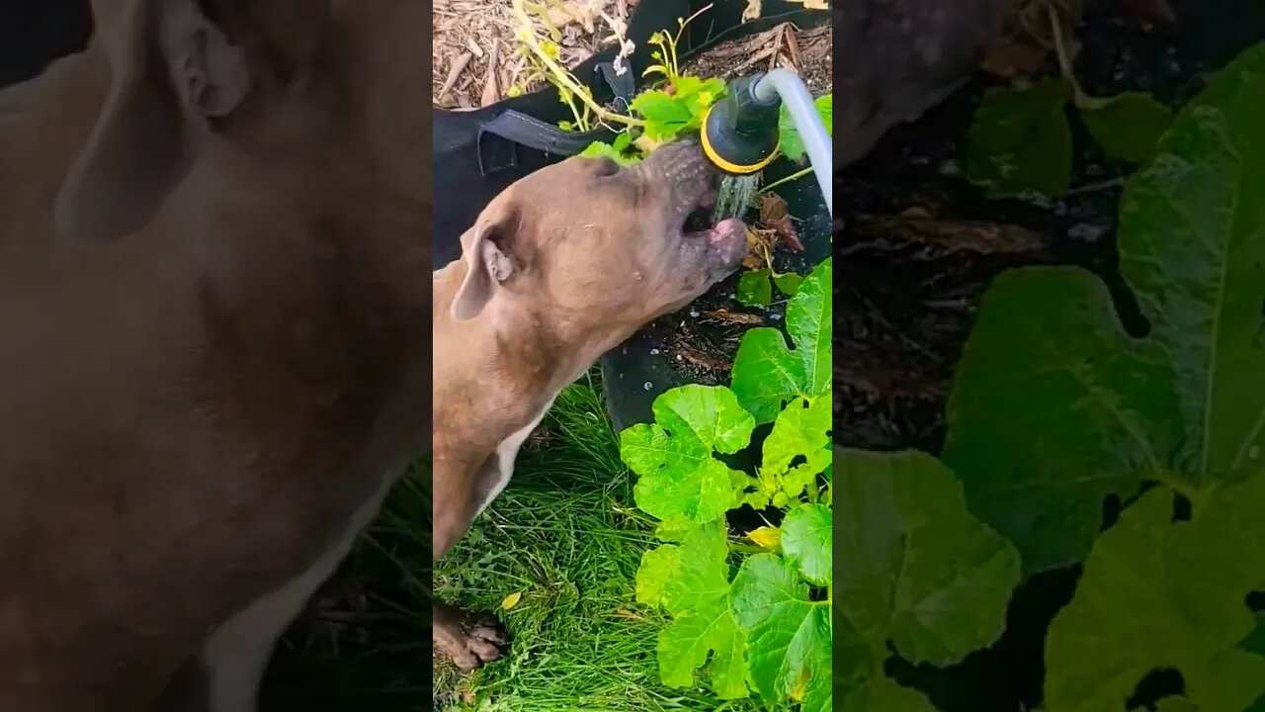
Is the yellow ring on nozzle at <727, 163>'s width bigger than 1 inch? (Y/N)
Y
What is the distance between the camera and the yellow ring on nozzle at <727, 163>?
about 1113 millimeters
